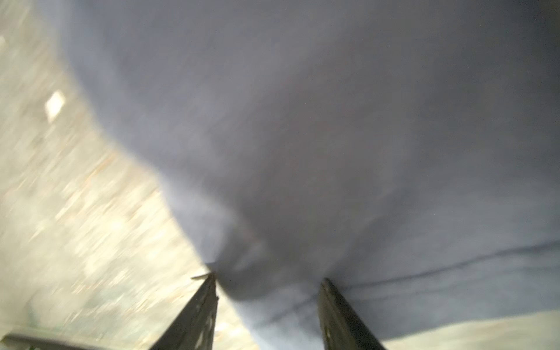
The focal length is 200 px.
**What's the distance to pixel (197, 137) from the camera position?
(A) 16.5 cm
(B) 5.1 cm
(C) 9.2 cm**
(C) 9.2 cm

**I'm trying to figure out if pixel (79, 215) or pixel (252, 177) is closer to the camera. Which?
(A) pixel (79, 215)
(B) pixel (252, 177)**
(B) pixel (252, 177)

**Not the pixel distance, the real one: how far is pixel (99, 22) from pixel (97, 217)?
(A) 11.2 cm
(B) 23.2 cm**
(A) 11.2 cm

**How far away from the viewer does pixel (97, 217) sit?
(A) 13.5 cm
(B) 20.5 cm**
(A) 13.5 cm

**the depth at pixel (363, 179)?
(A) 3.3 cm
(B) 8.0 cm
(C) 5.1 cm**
(B) 8.0 cm

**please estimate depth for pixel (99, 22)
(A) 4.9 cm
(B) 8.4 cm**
(B) 8.4 cm

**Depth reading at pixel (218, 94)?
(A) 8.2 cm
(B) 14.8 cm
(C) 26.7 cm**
(A) 8.2 cm

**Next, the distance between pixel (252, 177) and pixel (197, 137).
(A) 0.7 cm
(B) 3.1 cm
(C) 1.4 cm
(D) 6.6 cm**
(B) 3.1 cm

